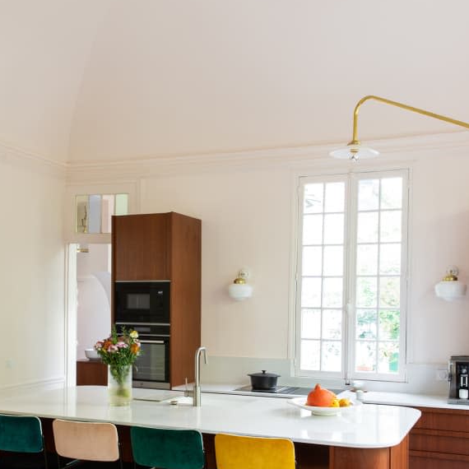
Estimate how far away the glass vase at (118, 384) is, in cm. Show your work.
Edge pixels: (120, 368), (120, 406)
Physical span ≈ 21.1 cm
Span in the image = 406 − 368 = 38 px
Focal length ≈ 680 px
Depth = focal length × physical span ÷ span in the image = 680 × 21.1 ÷ 38 = 377.6 cm
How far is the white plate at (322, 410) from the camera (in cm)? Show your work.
Edge pixels: (292, 403), (353, 404)
Physical span ≈ 31.5 cm
Span in the image = √((353 − 292)² + (404 − 403)²) = 61 px
Depth = focal length × physical span ÷ span in the image = 680 × 31.5 ÷ 61 = 351.1 cm
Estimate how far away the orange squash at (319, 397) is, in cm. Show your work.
Edge pixels: (306, 400), (337, 400)
Physical span ≈ 16.4 cm
Span in the image = 337 − 306 = 31 px
Depth = focal length × physical span ÷ span in the image = 680 × 16.4 ÷ 31 = 359.7 cm
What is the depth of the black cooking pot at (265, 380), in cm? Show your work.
Edge pixels: (248, 376), (279, 376)
Physical span ≈ 26.0 cm
Span in the image = 279 − 248 = 31 px
Depth = focal length × physical span ÷ span in the image = 680 × 26.0 ÷ 31 = 570.3 cm
